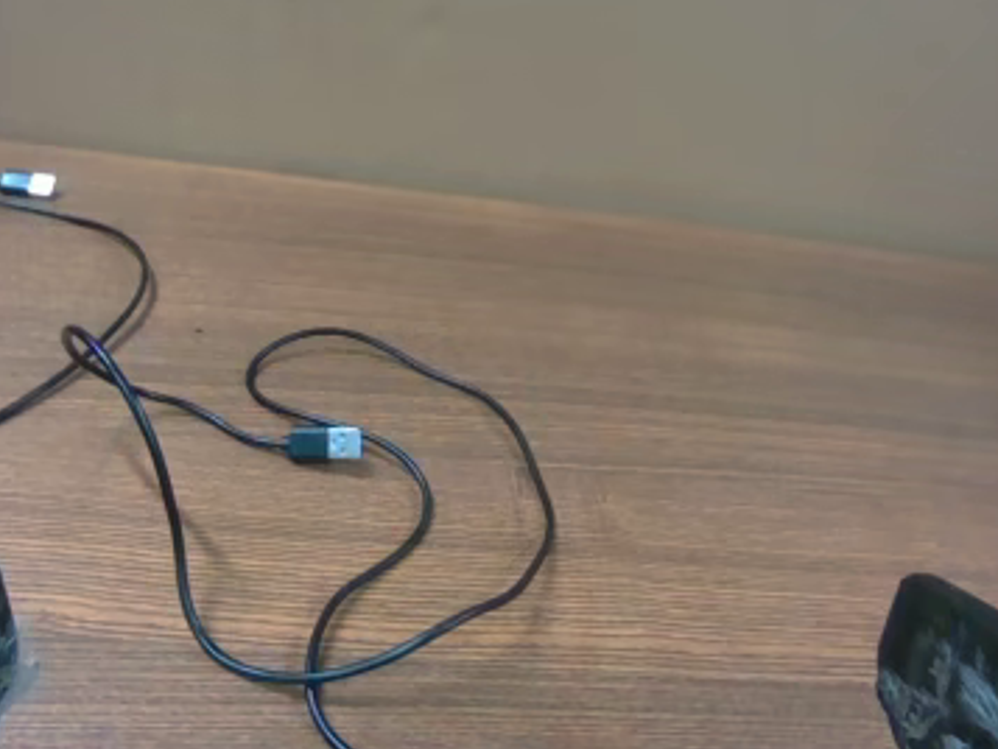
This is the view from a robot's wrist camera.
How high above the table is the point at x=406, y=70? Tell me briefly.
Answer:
Relative to the table, the height of the point at x=406, y=70 is 3.0 inches.
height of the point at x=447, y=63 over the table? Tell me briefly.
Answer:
Relative to the table, the height of the point at x=447, y=63 is 3.4 inches.
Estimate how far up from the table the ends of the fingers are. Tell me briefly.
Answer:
To bring its tips level with the table, the hand must descend 6.9 inches.
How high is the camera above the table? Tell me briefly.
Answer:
The lens's height over the table is 9.9 inches.
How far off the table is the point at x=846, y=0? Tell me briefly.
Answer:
Relative to the table, the height of the point at x=846, y=0 is 6.6 inches.
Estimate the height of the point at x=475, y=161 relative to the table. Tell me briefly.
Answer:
The point at x=475, y=161 is 0.8 inches above the table.
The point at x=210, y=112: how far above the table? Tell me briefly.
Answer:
Relative to the table, the height of the point at x=210, y=112 is 1.2 inches.
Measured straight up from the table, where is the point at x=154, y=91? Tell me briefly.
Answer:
Relative to the table, the height of the point at x=154, y=91 is 1.6 inches.
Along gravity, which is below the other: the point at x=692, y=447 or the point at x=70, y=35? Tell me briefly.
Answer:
The one that's lower is the point at x=692, y=447.
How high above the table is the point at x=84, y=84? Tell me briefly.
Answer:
The point at x=84, y=84 is 1.5 inches above the table.
